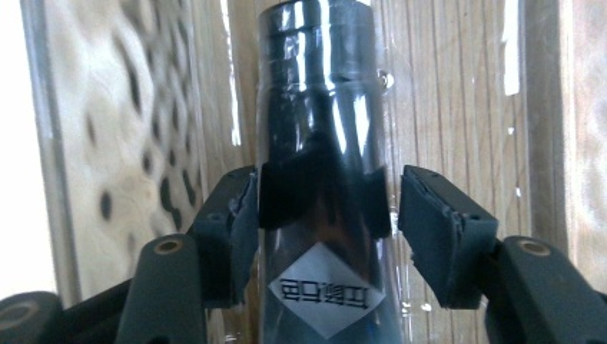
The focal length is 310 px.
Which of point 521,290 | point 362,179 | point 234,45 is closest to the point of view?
point 521,290

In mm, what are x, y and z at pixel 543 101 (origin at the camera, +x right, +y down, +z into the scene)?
(96, -28, 123)

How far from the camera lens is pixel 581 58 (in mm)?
117

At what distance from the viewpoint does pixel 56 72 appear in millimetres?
126

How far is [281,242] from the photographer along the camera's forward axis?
3.32 inches

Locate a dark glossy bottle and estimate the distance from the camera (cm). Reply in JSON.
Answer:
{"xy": [322, 122], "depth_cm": 8.0}

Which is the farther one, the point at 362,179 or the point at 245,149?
the point at 245,149

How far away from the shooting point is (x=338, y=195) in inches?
3.16

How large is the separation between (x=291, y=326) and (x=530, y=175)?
0.366 ft

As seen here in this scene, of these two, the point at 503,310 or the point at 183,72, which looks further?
the point at 183,72

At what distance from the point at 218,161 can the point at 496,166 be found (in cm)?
11.3

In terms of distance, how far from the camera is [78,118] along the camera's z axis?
127 mm

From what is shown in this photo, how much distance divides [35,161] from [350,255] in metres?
0.135

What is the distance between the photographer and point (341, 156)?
8.0cm

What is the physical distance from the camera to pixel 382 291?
8.2 cm

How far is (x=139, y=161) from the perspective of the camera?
12.8cm

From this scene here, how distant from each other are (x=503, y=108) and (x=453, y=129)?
0.022 metres

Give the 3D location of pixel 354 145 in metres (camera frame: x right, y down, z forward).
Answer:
(0.013, -0.007, 0.081)
